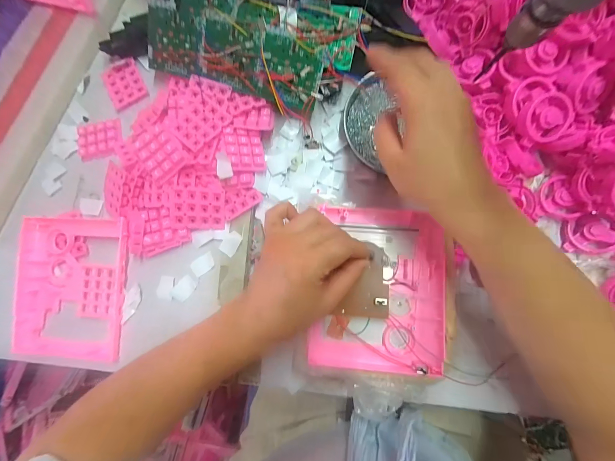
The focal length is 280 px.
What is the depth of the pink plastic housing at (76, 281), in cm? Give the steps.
Endpoints: (69, 217), (69, 358)
Physical span ≈ 17.2 cm
Apparent span = 358 − 217 = 141 px
Depth = focal length × physical span / apparent span = 280 × 17.2 / 141 = 34.2 cm
